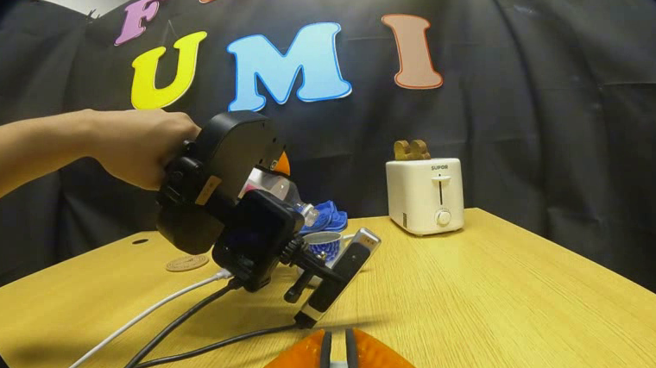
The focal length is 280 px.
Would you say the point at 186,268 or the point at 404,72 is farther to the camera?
the point at 404,72

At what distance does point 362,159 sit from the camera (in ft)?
2.41

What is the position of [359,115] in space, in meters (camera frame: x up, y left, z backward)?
(0.215, -0.084, -0.727)

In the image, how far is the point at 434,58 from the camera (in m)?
0.71

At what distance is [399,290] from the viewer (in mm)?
305

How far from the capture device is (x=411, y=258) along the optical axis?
0.41 meters

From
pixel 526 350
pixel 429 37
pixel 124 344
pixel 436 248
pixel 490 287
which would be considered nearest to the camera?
pixel 526 350

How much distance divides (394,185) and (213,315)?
1.569ft

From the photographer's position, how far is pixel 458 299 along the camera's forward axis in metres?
0.26

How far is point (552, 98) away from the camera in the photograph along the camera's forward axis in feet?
1.66

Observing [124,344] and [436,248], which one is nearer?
[124,344]

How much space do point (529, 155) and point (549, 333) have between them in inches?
24.35

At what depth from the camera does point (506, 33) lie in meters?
0.59

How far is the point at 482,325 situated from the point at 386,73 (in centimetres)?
72.8

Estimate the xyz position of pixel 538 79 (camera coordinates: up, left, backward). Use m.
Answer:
(0.352, -0.569, -0.539)

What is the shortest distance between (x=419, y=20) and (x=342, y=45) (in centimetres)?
28.0

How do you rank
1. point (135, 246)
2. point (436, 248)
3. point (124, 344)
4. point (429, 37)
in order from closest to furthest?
point (124, 344)
point (436, 248)
point (135, 246)
point (429, 37)

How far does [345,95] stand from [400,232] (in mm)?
440

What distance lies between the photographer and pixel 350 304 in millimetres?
284

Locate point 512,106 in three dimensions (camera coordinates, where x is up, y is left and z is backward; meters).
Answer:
(0.267, -0.514, -0.622)

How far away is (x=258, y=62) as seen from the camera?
726mm

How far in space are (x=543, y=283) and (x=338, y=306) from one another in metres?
0.26

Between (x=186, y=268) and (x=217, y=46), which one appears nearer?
(x=186, y=268)
